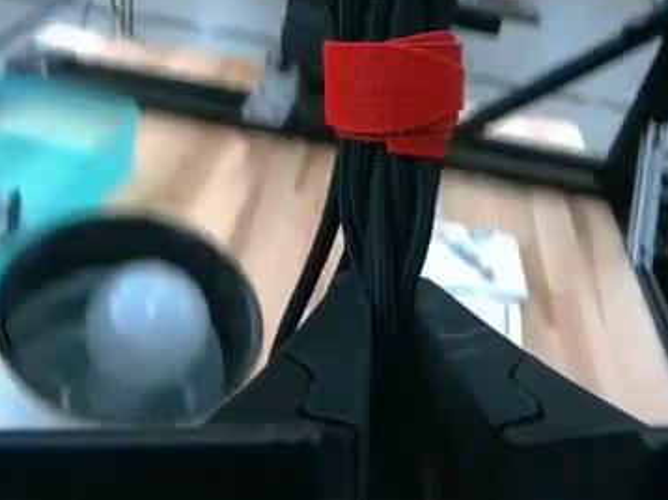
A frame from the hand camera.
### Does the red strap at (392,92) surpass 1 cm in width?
yes

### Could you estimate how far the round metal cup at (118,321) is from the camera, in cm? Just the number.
25.9

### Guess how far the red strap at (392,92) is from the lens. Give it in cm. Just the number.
8.8

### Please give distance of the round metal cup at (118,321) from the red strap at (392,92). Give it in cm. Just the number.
21.0

